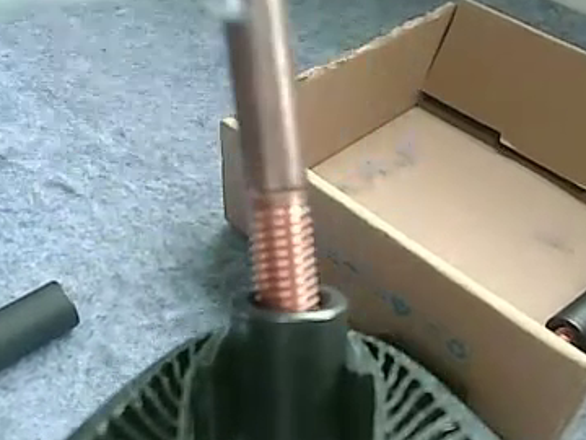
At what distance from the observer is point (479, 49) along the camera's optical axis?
34.5 centimetres

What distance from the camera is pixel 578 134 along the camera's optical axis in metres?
0.322

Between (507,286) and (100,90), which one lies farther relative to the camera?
(100,90)

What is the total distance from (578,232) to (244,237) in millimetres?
140

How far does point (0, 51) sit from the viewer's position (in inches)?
15.51

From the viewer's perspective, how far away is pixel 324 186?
24.4 centimetres

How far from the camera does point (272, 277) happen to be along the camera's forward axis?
4.36 inches

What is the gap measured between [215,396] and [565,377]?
12.6cm

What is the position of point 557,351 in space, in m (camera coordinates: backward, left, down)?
(-0.200, -0.073, 0.036)

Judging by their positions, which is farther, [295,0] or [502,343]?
[295,0]

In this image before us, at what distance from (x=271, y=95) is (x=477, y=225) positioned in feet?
0.705

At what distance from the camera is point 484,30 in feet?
1.123

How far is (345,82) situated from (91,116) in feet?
0.411

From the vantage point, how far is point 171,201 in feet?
1.024

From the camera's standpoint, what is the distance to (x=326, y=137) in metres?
0.324

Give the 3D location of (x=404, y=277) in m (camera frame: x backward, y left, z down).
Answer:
(-0.232, -0.035, 0.018)

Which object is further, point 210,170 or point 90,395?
point 210,170
